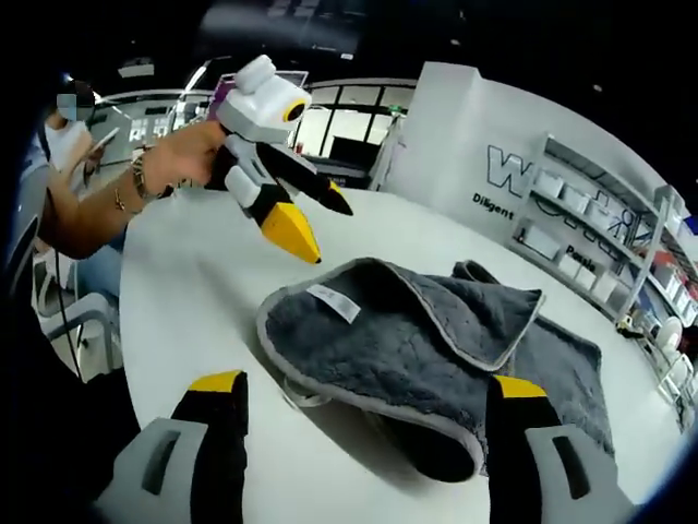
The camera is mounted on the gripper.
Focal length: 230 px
sensor-to-point [513, 181] distance	207.3 centimeters.
distance camera to point [517, 336]	18.2 centimeters.
point [388, 347] distance to camera	16.1 centimeters.
more distant: point [304, 294] or point [394, 109]	Point [394, 109].
more remote of point [435, 195] and point [490, 262]	Point [435, 195].
range point [490, 262] to point [394, 109]	373.3 centimeters.
